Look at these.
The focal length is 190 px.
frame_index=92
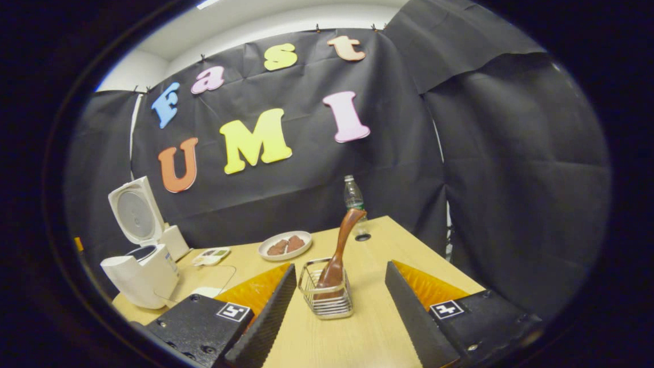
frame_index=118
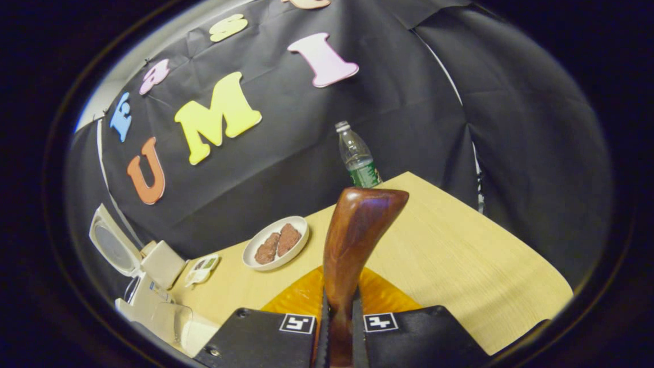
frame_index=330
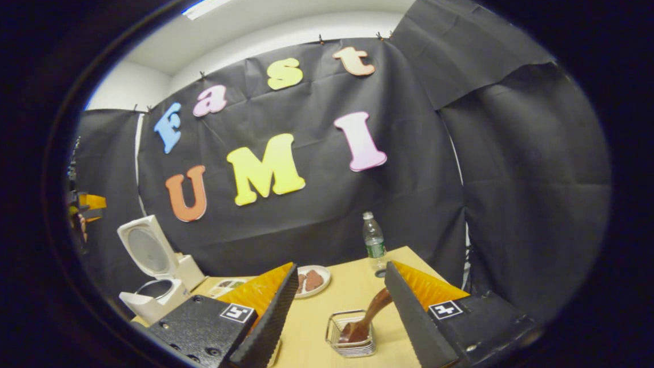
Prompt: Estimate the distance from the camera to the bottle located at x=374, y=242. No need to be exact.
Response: 536 mm or so.

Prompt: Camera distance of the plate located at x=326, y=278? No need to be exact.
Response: I'd say 554 mm.

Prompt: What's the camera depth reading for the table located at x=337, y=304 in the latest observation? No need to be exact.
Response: Around 405 mm.

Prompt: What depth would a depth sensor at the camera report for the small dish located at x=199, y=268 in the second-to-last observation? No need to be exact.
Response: It's about 465 mm away.

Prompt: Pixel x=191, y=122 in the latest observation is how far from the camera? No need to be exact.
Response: 801 mm.

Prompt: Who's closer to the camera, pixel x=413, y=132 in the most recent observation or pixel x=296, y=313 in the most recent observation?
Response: Pixel x=296, y=313 in the most recent observation, I think.

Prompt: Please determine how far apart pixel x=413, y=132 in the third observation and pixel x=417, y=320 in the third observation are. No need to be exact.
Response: Straight line: 890 mm.

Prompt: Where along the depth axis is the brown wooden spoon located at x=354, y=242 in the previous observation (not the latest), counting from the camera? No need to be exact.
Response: 74 mm.

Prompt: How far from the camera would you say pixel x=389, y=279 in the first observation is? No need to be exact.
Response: It's roughly 130 mm from the lens.

